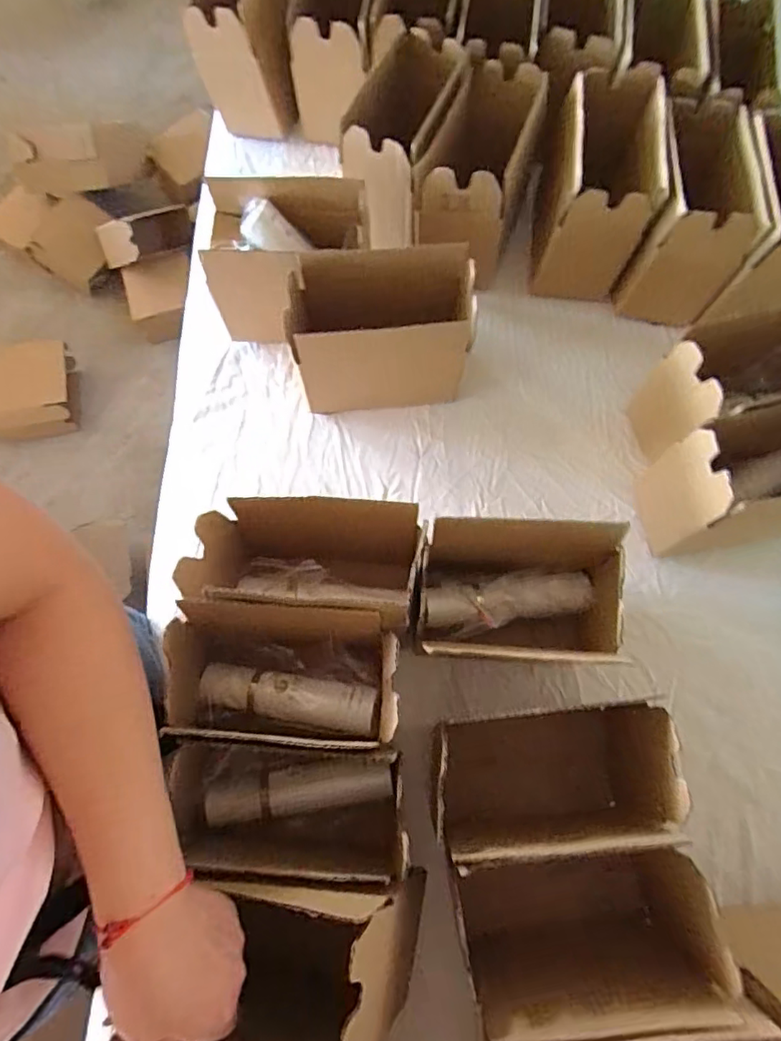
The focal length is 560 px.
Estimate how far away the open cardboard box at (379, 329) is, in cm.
65.2
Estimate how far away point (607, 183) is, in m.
0.662
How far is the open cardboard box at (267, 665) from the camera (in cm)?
52.1
